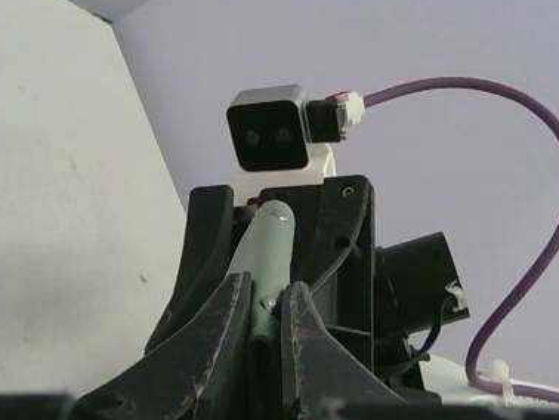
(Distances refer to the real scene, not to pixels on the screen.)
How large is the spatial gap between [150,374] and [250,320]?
0.04 meters

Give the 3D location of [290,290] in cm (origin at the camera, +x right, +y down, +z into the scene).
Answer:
(0.3, 1.8, 13.2)

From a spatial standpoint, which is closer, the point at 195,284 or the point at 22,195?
the point at 195,284

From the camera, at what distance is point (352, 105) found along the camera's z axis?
12.80 inches

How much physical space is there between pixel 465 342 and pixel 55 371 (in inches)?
20.85

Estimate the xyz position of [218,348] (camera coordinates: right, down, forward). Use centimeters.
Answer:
(-1.0, 2.3, 9.6)

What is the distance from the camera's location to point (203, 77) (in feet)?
2.83

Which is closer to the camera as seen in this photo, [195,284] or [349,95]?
[195,284]

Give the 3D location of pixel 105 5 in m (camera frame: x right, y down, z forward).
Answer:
(-0.251, -0.296, 0.848)

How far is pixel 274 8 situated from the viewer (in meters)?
0.83

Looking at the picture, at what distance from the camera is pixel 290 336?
10.2 centimetres

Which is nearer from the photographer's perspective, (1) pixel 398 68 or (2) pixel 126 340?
(2) pixel 126 340

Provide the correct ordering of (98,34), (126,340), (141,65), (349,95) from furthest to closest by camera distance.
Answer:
(141,65) > (98,34) > (126,340) > (349,95)

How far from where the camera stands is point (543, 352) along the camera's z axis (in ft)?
2.44

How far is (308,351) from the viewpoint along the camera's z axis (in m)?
0.10

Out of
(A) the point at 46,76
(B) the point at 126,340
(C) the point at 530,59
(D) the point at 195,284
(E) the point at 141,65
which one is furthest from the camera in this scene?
(E) the point at 141,65

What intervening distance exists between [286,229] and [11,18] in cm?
56.6

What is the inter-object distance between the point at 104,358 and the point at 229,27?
0.53 m

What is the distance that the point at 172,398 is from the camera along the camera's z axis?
0.245 ft

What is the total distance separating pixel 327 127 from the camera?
1.031 ft

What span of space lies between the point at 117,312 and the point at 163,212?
0.712 feet

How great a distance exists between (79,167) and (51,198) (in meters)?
0.08

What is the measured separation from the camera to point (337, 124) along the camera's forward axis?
1.029 feet
